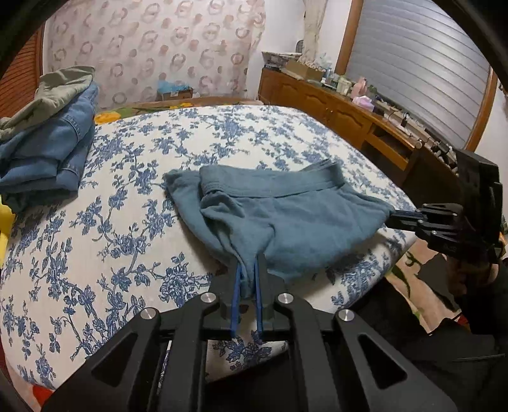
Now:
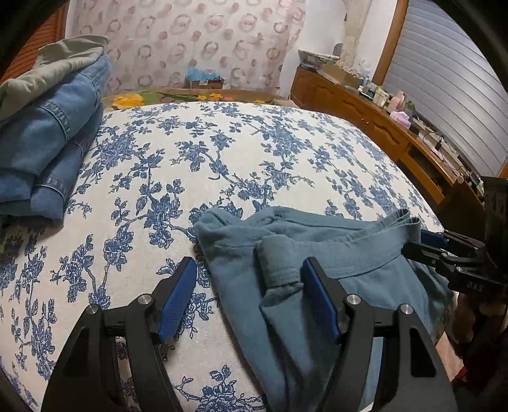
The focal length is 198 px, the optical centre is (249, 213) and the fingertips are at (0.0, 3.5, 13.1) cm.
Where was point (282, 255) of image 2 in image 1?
[210, 175]
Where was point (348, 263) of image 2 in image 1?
[266, 189]
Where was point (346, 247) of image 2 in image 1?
[264, 180]
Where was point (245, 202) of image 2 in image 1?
[198, 167]
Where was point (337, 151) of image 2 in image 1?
[277, 131]
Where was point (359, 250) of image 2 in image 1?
[277, 183]
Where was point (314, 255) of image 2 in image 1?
[236, 181]
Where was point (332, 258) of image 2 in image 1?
[252, 185]
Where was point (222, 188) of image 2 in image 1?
[183, 161]
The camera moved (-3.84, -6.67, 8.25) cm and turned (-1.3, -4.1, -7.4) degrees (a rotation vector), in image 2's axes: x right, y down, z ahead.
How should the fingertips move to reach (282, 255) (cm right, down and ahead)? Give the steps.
In image 1: (210, 175)
Lens distortion: small
With the camera's turn undone = (210, 175) rotated by (1.3, 4.1, 7.4) degrees = (230, 167)
Parallax in y = 167 - 255 = -88 px
Pixels from centre = 167 - 213 = -46 px
Depth = (focal length * move down - pixels from centre * move ahead) / parallax = (198 * (-6.67) - (-46) * 8.25) / (-88) = (-1320.66 - (-379.5)) / (-88) = -941.16 / (-88) = 10.7 cm
Right of the camera = (x - centre x) * depth / focal length = (282 - 249) * 10.7 / 198 = 1.8 cm
Down from the camera = (y - centre y) * depth / focal length = (255 - 213) * 10.7 / 198 = 2.3 cm
From the fingertips = (right, down, depth) - fingertips = (1.8, 2.3, 10.7) - (0.0, 3.5, 13.1) = (1.8, -1.2, -2.4) cm
Between the fingers? maybe
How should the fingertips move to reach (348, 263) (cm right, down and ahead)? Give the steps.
In image 1: (266, 189)
Lens distortion: too large to triangulate
Depth by eye ~ 14.0 cm
Right of the camera ~ 7.9 cm
Down from the camera ~ 4.0 cm
From the fingertips = (right, down, depth) - fingertips = (7.9, 4.0, 14.0) - (0.0, 3.5, 13.1) = (7.9, 0.5, 0.9) cm
Between the fingers? no
